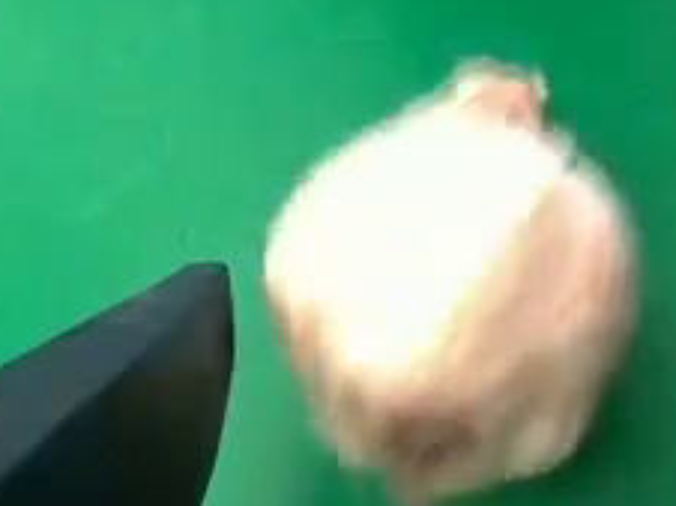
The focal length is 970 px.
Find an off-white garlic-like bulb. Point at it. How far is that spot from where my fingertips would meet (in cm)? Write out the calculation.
Where the fingertips would meet: at (531, 323), depth ≈ 11.0 cm
Off-white garlic-like bulb: at (456, 279), depth ≈ 9.7 cm
Forward = object depth − fingertip depth = 9.7 − 11.0 = -1.3 cm
Right of the fingertips ≈ -0.9 cm
Down from the fingertips ≈ -0.6 cm
Distance = √(forward² + right² + down²) = √((-1.3)² + (-0.9)² + (-0.6)²) = 1.7 cm
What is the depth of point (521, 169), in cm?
10.4
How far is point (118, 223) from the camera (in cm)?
15.5
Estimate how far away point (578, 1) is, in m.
0.162
